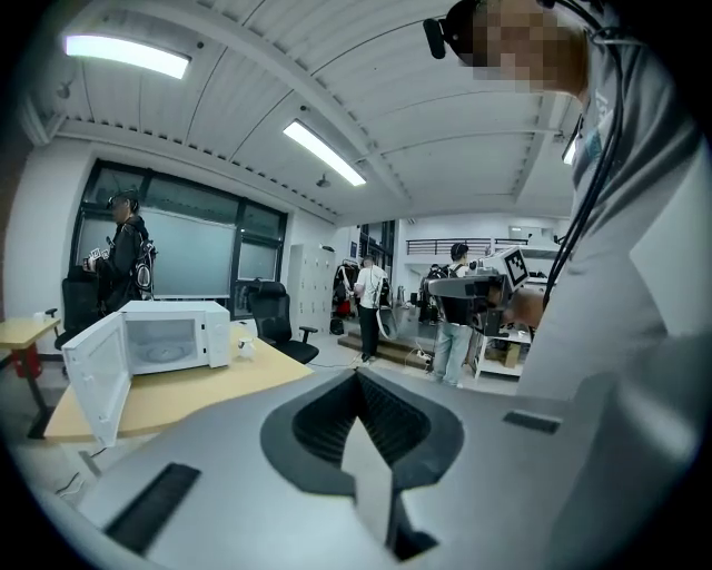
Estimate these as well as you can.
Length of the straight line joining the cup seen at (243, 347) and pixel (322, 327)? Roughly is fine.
The distance separating the cup seen at (243, 347) and pixel (322, 327) is roughly 2.9 m.
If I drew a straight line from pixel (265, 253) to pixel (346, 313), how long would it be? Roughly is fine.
The straight-line distance between pixel (265, 253) and pixel (346, 313) is 2.4 m.
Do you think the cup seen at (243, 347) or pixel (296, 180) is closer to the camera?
In the depth comparison of the cup seen at (243, 347) and pixel (296, 180), the closer one is the cup seen at (243, 347).
